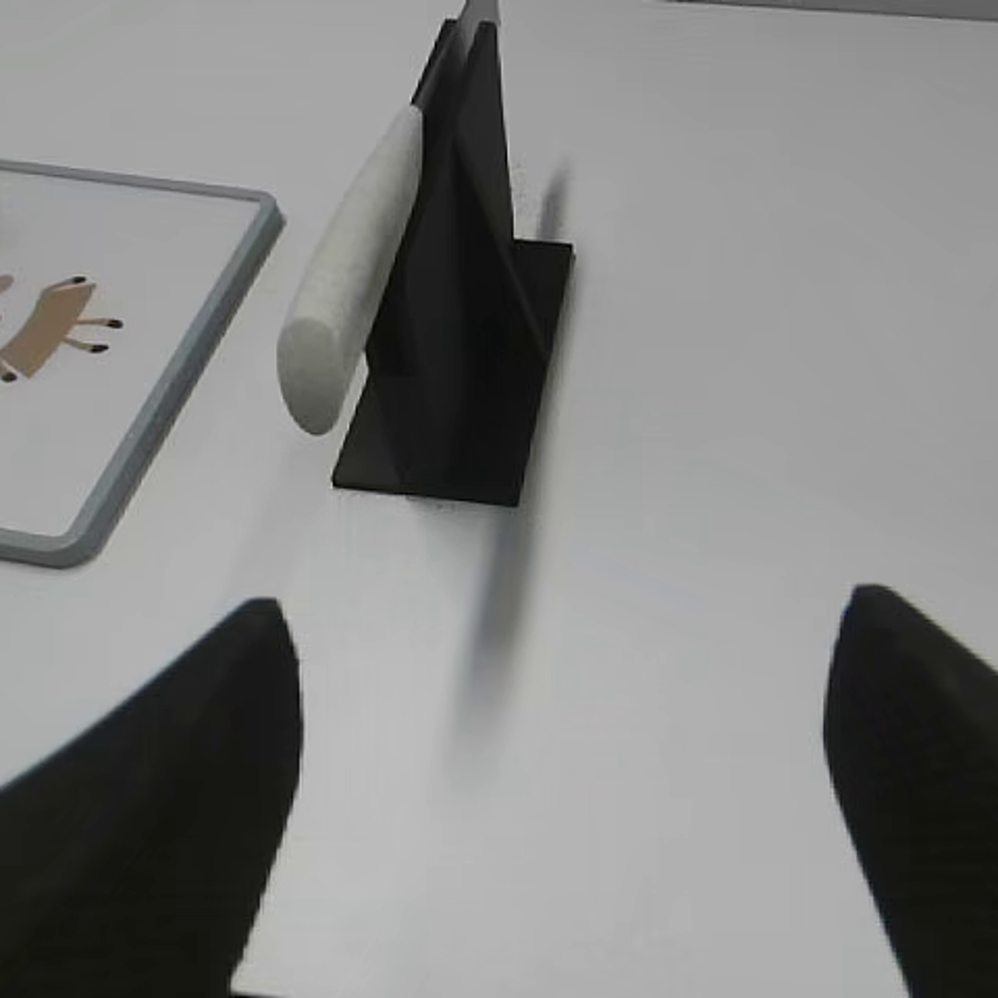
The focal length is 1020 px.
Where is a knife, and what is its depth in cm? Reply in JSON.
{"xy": [342, 290], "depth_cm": 27.9}
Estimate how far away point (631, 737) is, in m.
0.35
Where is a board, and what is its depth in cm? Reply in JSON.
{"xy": [69, 323], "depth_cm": 47.1}
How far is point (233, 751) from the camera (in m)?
0.10
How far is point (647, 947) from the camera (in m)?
0.31
